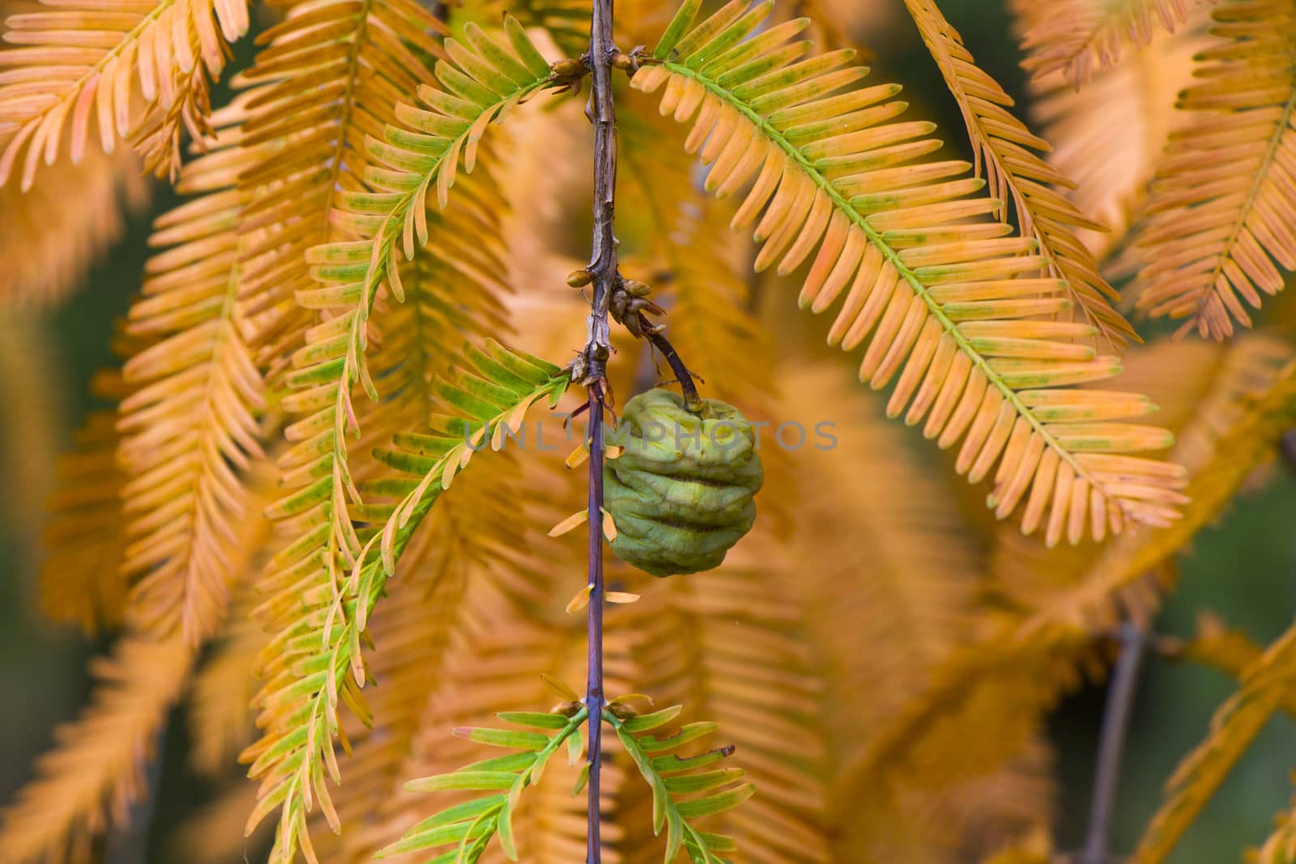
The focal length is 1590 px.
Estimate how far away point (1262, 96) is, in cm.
20.5
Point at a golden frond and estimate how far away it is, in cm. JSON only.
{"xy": [188, 408], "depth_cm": 21.6}
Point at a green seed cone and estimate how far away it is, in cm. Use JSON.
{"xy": [680, 483], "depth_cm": 16.9}
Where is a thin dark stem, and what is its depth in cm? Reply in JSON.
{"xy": [677, 368], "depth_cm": 17.5}
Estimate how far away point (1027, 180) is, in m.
0.174
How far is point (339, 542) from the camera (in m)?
0.168
